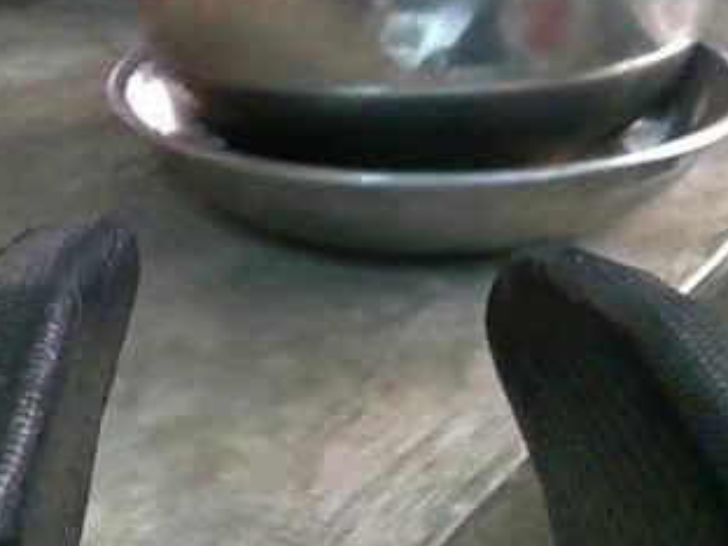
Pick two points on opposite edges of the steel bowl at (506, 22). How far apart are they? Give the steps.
True span ≈ 12.4 cm
Endpoints: (148, 22), (703, 22)
Span in the image = 703 - 148 = 555 px
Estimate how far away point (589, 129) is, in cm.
21.0
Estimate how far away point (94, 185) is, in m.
0.27
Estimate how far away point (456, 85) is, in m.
0.19
